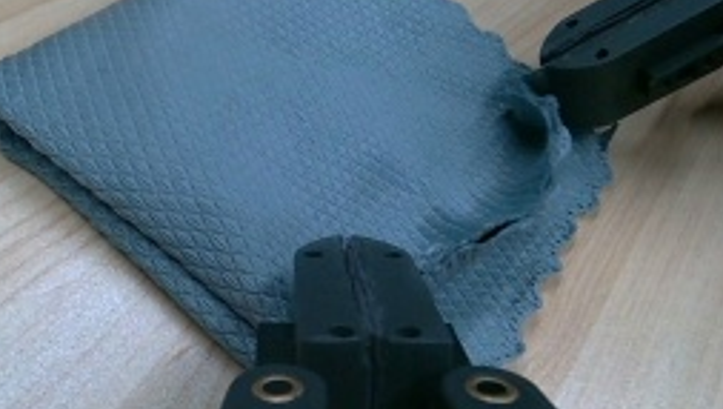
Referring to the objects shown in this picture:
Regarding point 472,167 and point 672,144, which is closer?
point 472,167

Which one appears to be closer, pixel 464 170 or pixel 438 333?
pixel 438 333

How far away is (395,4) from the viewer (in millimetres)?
178

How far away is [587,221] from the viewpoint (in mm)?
165

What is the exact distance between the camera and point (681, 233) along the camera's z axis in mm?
173

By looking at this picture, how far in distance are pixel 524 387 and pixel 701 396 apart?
0.09 metres

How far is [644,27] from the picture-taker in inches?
6.20

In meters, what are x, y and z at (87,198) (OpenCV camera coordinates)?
(-0.051, -0.001, 0.111)

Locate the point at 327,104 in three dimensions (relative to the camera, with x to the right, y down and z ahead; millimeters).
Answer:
(-8, -23, 145)

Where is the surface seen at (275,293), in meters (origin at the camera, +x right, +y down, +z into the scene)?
(-0.014, 0.014, 0.098)

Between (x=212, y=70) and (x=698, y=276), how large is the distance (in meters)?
0.13

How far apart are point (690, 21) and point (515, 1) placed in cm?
8.0

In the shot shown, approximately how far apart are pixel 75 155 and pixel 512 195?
0.312ft

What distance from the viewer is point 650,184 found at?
182 mm

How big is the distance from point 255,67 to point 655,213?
0.11 m

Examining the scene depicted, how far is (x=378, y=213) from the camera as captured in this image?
128mm

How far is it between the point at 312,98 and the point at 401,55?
3.7cm

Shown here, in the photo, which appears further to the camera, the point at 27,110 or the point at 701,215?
the point at 701,215

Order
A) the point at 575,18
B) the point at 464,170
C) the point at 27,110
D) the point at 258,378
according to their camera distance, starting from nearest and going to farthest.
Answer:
1. the point at 258,378
2. the point at 27,110
3. the point at 464,170
4. the point at 575,18

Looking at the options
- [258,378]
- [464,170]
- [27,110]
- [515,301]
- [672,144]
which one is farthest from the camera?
[672,144]

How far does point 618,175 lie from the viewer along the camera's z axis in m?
0.18

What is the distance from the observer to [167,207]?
0.340ft

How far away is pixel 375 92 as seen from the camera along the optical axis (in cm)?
15.8
